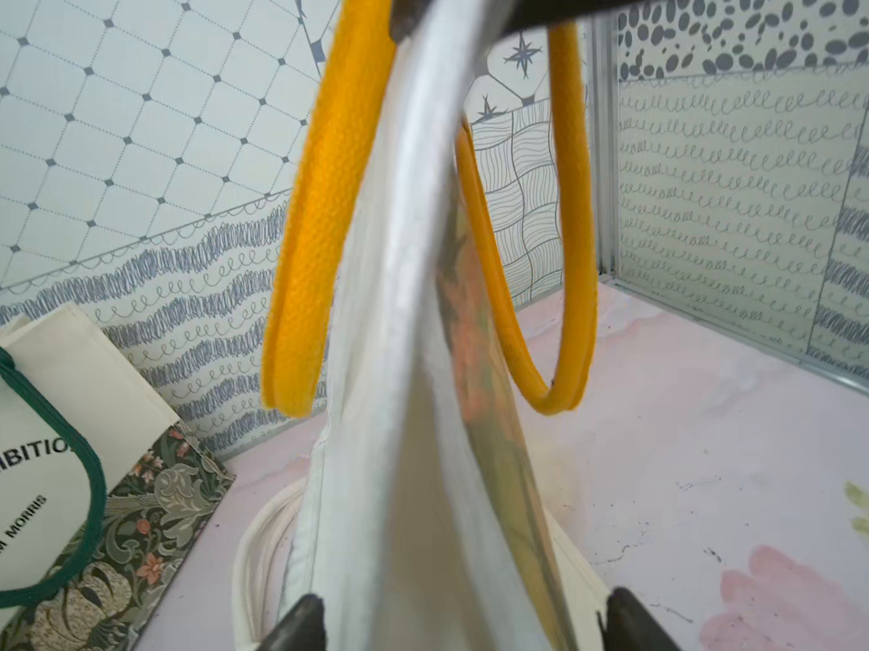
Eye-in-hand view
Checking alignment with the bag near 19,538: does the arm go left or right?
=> Should be left.
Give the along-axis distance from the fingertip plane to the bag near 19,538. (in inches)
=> Close to 7.4 in.
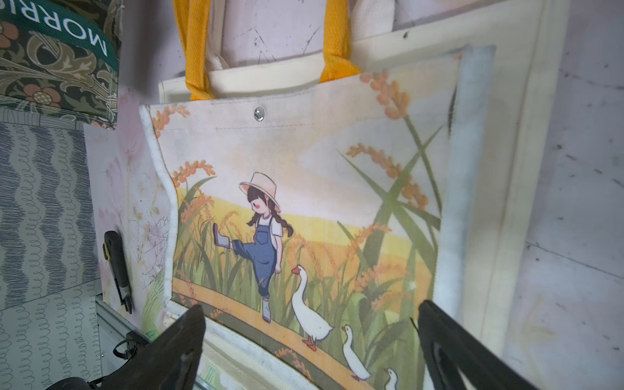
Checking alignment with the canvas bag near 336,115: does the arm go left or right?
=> Should be right.
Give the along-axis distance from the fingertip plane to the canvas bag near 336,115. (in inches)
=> Close to 3.8 in.
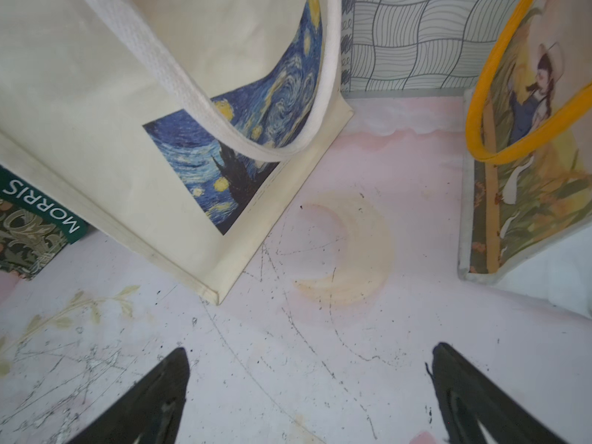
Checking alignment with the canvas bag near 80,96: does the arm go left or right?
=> Should be left.
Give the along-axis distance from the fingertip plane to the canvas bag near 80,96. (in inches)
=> Close to 3.1 in.
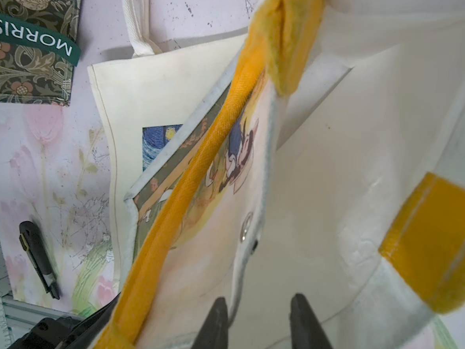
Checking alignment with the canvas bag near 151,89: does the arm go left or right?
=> Should be left.
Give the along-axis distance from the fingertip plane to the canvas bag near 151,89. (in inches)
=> Close to 11.5 in.
